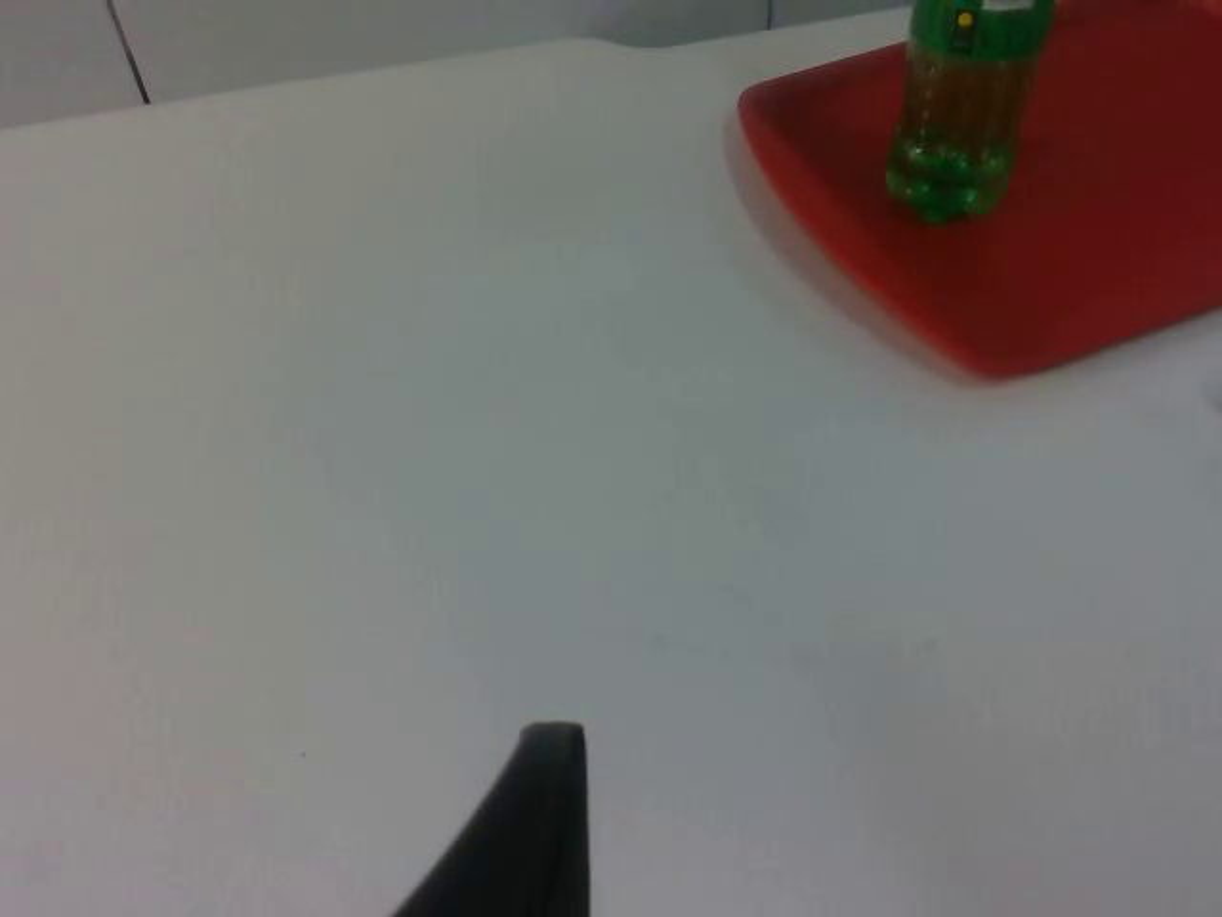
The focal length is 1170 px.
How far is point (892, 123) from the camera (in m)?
0.68
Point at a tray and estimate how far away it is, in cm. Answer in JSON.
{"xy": [1096, 253], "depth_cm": 60.1}
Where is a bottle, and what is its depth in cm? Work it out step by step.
Position in the image: (974, 48)
Opposite edges: (904, 96), (1019, 115)
Span in pixels = √((1019 − 904)² + (115 − 96)²) = 117 px
True span ≈ 5.5 cm
Depth = focal length × true span ÷ span in pixels = 1170 × 5.5 ÷ 117 = 55.0 cm
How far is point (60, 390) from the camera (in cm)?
55.0
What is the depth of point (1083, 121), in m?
0.68
